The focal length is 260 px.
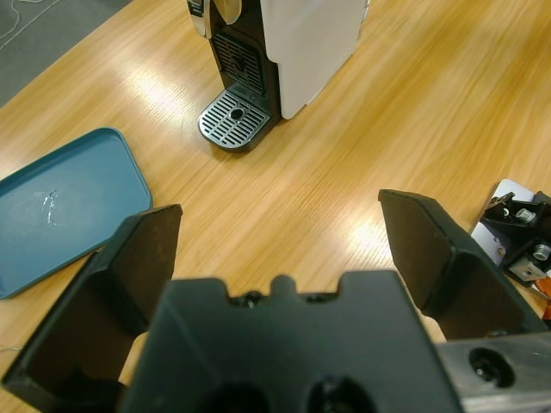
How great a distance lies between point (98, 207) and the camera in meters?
0.338

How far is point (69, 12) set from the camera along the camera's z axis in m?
1.683

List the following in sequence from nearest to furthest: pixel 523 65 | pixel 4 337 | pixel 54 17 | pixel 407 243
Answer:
pixel 407 243 → pixel 4 337 → pixel 523 65 → pixel 54 17

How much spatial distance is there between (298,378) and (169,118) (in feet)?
1.382

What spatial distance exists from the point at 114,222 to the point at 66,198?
85 millimetres

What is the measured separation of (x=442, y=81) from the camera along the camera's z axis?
377 mm

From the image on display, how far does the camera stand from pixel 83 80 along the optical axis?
0.417 meters

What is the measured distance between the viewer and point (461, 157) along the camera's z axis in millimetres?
337

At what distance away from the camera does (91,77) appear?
0.417m

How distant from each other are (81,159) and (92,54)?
8.60 inches

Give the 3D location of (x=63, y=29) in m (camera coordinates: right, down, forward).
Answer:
(-1.450, -1.288, 1.628)

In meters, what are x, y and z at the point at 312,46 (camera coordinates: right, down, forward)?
(0.036, -0.204, 0.295)

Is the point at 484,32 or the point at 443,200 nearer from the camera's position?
the point at 443,200

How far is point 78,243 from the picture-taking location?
0.324m

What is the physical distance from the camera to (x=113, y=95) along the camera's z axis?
0.402 metres

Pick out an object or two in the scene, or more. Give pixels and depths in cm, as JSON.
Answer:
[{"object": "drip tray", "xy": [234, 123], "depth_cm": 34.1}]

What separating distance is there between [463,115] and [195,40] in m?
0.439

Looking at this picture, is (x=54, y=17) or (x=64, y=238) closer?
(x=64, y=238)
